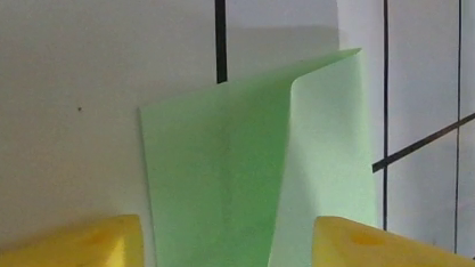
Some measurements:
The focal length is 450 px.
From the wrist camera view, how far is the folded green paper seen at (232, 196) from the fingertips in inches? I'd put it at 1.2 inches.
